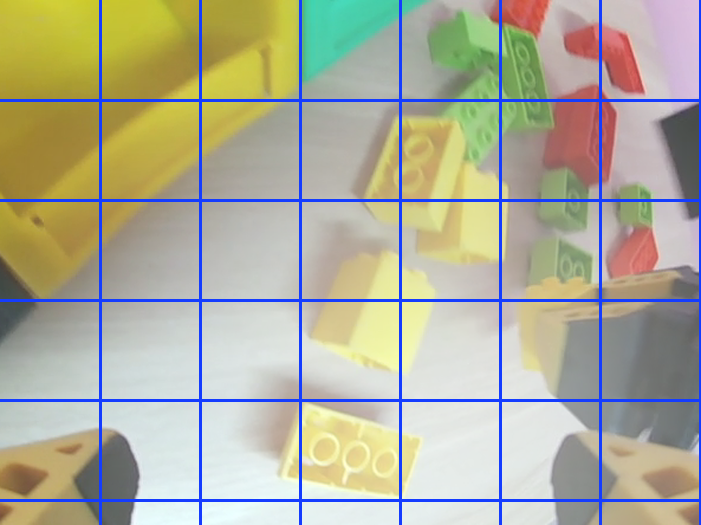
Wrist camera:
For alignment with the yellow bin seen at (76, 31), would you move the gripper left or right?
left
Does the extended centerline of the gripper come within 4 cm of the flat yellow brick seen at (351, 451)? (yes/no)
no
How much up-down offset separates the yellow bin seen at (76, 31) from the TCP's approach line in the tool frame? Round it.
8 cm up
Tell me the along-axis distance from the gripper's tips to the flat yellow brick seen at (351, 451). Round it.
~7 cm
